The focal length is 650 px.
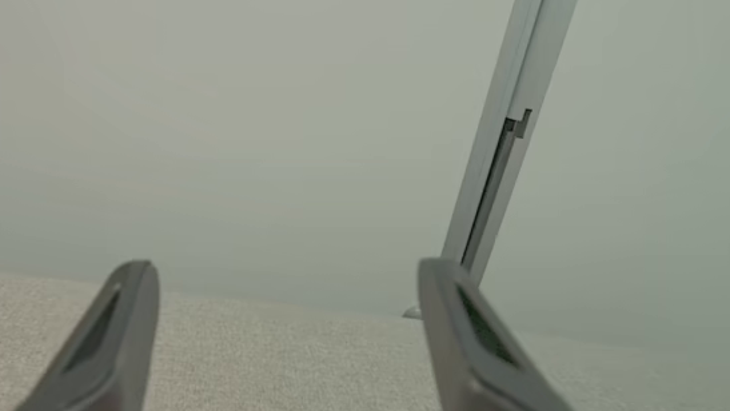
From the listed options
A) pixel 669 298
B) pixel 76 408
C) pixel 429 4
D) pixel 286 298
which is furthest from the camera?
pixel 669 298

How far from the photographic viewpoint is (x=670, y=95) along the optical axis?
0.791m

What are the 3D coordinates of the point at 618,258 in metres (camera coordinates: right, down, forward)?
(0.319, 0.068, 0.860)

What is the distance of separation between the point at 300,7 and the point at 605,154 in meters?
0.398

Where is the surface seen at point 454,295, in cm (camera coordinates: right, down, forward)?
(1.3, 1.3, 9.7)

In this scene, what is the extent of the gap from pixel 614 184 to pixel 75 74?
0.629 m

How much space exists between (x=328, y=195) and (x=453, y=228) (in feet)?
0.519

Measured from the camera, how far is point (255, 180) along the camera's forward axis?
72.9 centimetres

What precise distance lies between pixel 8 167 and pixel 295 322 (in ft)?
1.344

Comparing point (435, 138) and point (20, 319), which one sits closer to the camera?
point (20, 319)

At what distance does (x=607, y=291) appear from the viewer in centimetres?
87.6

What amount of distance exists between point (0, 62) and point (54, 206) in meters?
0.161

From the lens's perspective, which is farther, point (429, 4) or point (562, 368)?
point (429, 4)

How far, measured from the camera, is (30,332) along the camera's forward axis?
14.83 inches

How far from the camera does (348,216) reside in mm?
765

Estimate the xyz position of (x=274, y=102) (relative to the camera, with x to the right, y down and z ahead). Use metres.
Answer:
(-0.098, -0.111, 0.703)

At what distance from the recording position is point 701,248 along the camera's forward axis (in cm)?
87.2

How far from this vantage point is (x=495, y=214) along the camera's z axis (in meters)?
0.812

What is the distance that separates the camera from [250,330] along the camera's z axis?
0.439 m

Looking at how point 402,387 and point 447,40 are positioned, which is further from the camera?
point 447,40

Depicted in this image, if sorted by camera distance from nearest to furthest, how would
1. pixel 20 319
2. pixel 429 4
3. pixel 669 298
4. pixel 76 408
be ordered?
1. pixel 76 408
2. pixel 20 319
3. pixel 429 4
4. pixel 669 298

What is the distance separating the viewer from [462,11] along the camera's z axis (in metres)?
0.707

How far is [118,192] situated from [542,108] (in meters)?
0.488
